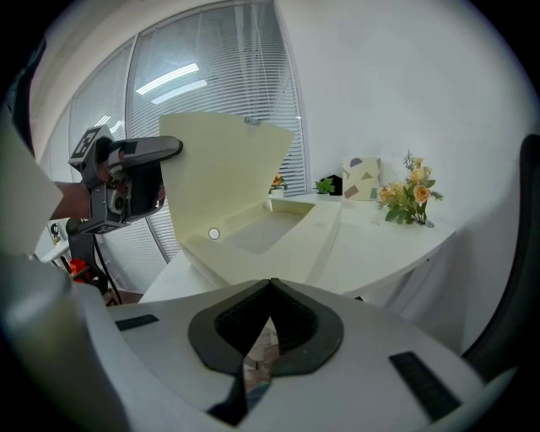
Q: camera to pixel (x=290, y=155) distance pls
A: 65.3 cm.
Q: For the log: distance between pixel (x=290, y=155) and pixel (x=371, y=218)?
A: 50.7 cm.
Q: between pixel (x=343, y=137) and pixel (x=371, y=277) which is further from camera
A: Pixel (x=343, y=137).
Q: Please tell me whether pixel (x=180, y=174) or pixel (x=304, y=158) is farther from the camera.
A: Pixel (x=304, y=158).
